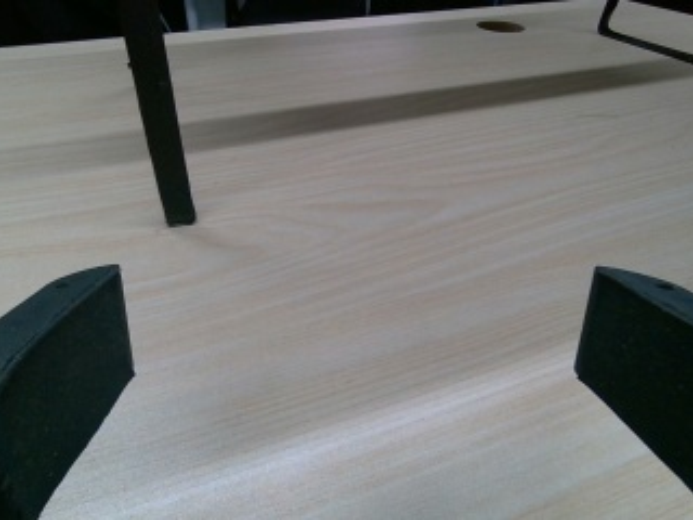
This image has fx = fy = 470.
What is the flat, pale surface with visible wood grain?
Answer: A wooden tabletop.
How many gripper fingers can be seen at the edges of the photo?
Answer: Two gripper fingers can be seen.
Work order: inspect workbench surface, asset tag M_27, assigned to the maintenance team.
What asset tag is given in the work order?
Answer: The asset tag is M_27.
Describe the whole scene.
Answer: A pale surface with wood grain fills most of the view, with dark gripper fingers at the left and right edges. A narrow black post stands on it at the upper left, and a thin black bent bar shows at the upper right near a round hole. A long shadow stretches across the surface, and the background is dark.
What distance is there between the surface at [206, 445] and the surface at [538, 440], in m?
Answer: Around 0.098 m, point to point.
